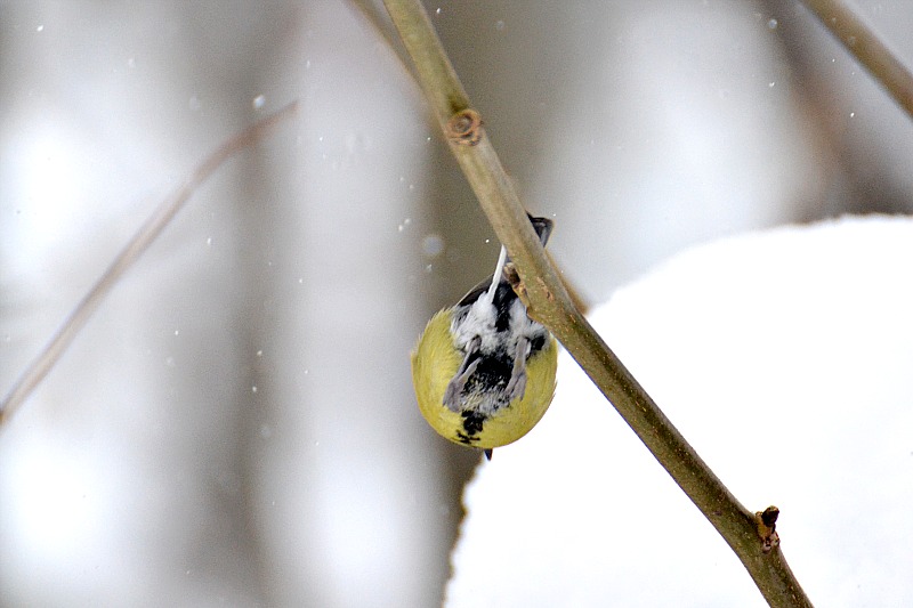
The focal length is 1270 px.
Prompt: How far should the jaws open to grab the bird (centimeters)? A rough figure will do.
Response: 6 cm

Prompt: Depth estimate for the bird, please. Use centimeters. A rough figure will do.
Response: 55 cm

